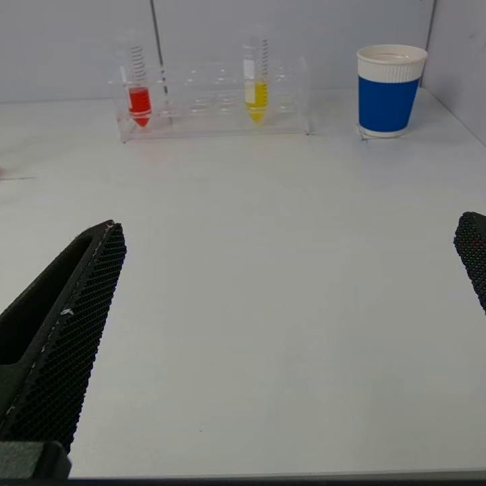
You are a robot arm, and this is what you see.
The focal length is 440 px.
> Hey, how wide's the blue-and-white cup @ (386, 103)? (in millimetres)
64 mm
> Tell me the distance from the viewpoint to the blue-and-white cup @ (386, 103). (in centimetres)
49.7 cm
